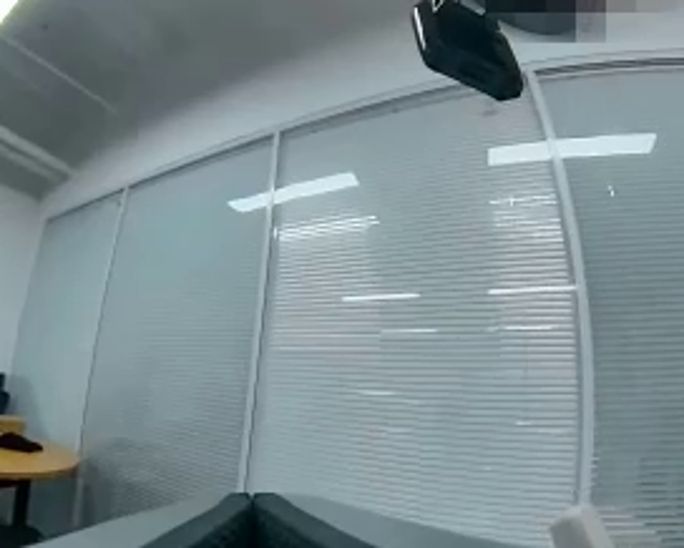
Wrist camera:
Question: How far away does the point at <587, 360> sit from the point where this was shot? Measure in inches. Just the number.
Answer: 39.8

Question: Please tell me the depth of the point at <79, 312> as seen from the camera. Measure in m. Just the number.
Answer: 1.912

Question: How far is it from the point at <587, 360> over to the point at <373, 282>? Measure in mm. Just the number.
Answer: 703

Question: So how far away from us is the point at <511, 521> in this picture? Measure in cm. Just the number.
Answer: 94.7

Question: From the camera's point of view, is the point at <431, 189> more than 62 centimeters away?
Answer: yes

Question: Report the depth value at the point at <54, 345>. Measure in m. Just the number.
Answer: 1.932

